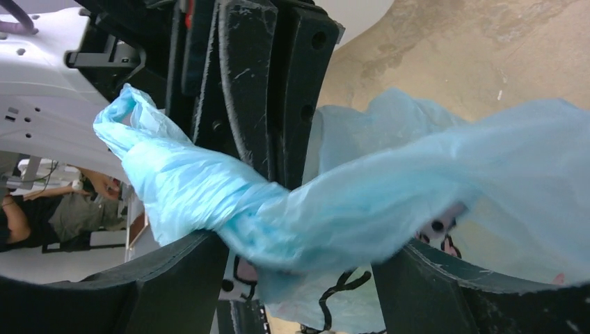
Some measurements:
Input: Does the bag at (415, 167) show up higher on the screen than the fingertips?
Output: yes
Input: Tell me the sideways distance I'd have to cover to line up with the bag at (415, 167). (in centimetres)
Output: right by 4.4
